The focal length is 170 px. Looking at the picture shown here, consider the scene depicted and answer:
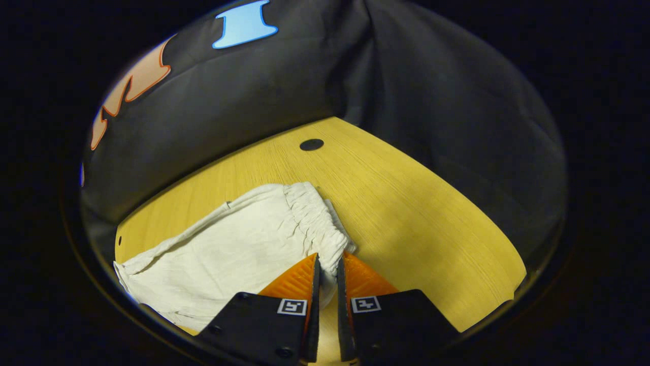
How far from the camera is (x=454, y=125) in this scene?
1.171ft

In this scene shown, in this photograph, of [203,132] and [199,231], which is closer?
[199,231]

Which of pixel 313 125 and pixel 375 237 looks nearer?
pixel 375 237

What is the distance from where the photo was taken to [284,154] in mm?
309

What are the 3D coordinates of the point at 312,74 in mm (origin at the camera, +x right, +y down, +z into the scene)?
(-33, -326, 319)

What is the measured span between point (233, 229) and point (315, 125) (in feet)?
1.198

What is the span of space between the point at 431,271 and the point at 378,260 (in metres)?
0.061

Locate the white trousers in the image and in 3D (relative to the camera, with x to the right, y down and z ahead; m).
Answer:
(229, 254), at (-0.105, 0.083, 0.139)

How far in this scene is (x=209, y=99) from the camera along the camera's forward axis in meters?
0.224

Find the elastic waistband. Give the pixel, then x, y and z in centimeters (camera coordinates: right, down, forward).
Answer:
(314,223), at (-1.1, 4.0, 15.2)

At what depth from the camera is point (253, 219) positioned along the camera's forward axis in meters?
0.175

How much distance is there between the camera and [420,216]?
17.0 centimetres

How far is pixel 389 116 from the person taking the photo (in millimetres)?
543

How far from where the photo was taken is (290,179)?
0.249 meters

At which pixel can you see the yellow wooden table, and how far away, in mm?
[406,204], 188 mm

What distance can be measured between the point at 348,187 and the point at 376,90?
1.679 feet

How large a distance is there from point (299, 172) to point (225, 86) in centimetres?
27.1

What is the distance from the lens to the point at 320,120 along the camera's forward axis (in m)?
0.444

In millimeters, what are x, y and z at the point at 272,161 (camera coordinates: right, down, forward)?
(-102, -56, 296)

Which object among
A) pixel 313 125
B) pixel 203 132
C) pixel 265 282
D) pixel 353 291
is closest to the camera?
pixel 353 291
